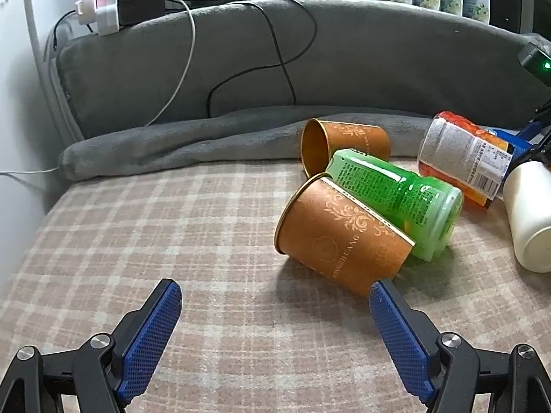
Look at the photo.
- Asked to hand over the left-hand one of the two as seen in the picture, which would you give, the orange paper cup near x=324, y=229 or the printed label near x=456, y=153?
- the orange paper cup
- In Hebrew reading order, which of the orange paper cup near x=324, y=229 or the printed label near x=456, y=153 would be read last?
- the orange paper cup
